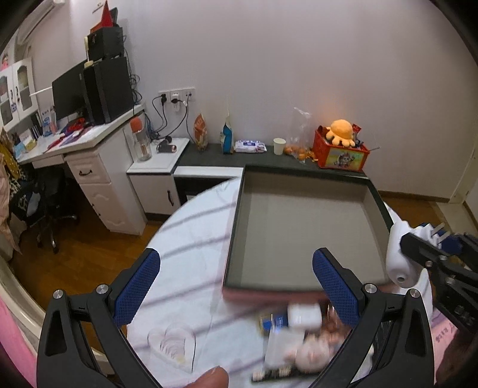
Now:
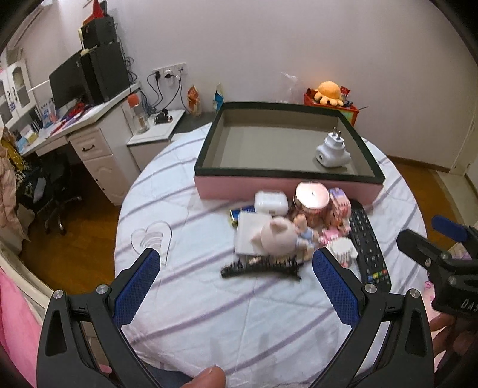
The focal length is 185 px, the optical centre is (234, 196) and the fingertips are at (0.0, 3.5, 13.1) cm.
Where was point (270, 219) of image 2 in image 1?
[304, 338]
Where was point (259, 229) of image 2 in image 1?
[293, 349]
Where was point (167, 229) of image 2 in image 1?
[190, 336]
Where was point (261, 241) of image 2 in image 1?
[295, 363]
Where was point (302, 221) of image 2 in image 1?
[335, 341]
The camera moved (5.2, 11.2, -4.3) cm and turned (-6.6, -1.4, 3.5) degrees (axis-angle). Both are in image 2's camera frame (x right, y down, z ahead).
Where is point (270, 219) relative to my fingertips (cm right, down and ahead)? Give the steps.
In image 1: (304, 338)
Lens distortion: too large to triangulate
Depth by eye ≈ 21.9 cm
Right of the camera = (x − centre x) × depth ÷ focal length = (270 − 234) × 21.9 ÷ 185 = 4.3 cm
Down from the camera = (y − centre y) × depth ÷ focal length = (219 − 196) × 21.9 ÷ 185 = 2.7 cm
Offset = (right, down, depth) − fingertips = (4.3, 2.7, 21.9) − (0.0, 3.5, 13.1) = (4.3, -0.8, 8.8) cm
Would the fingertips close on that exact spot? no
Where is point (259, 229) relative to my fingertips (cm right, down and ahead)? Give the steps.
In image 1: (293, 349)
Lens distortion: too large to triangulate
Depth by eye ≈ 21.3 cm
Right of the camera = (x − centre x) × depth ÷ focal length = (259 − 234) × 21.3 ÷ 185 = 2.9 cm
Down from the camera = (y − centre y) × depth ÷ focal length = (229 − 196) × 21.3 ÷ 185 = 3.8 cm
Offset = (right, down, depth) − fingertips = (2.9, 3.8, 21.3) − (0.0, 3.5, 13.1) = (2.9, 0.3, 8.2) cm
Would the fingertips close on that exact spot? no
